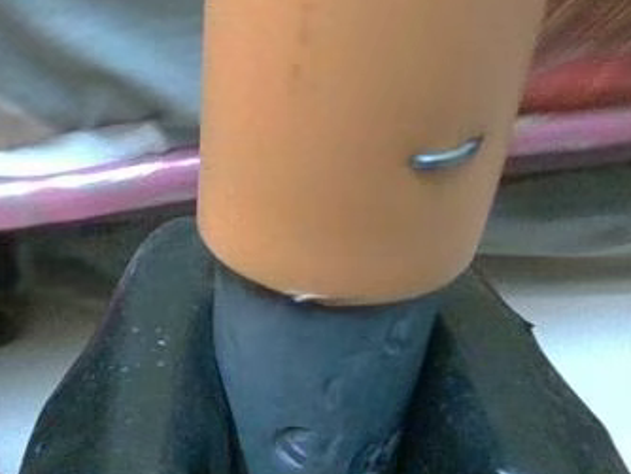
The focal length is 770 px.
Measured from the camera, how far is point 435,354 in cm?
7.1

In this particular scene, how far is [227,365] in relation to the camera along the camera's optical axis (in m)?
0.07

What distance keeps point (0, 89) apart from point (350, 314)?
0.52 meters

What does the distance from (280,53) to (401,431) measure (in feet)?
0.13

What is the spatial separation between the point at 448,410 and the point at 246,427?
1.8cm

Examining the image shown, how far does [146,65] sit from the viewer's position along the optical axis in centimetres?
52.7

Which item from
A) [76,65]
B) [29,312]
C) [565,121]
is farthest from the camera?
[29,312]

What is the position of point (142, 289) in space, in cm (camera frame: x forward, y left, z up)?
(7.2, 1.6, -0.5)

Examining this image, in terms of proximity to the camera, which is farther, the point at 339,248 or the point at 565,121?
the point at 565,121

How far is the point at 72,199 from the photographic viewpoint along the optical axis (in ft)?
1.88

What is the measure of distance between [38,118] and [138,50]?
92 millimetres

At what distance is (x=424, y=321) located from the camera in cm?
6.8

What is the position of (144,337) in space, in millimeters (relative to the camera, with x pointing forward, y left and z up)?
(67, 15, -9)

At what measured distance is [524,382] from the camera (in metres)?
0.07

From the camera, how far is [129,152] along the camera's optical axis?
0.57 m

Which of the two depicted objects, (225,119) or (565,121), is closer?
(225,119)

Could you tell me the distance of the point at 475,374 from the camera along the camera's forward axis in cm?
6.8

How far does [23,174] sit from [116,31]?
14.1 cm

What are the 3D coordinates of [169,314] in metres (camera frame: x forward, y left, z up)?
(0.070, 0.013, -0.007)

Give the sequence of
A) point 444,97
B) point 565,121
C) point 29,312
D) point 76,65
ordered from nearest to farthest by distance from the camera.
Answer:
point 444,97 < point 76,65 < point 565,121 < point 29,312

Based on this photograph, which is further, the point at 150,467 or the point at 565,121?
the point at 565,121

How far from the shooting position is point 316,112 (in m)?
0.06

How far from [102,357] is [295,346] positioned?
1.7 centimetres
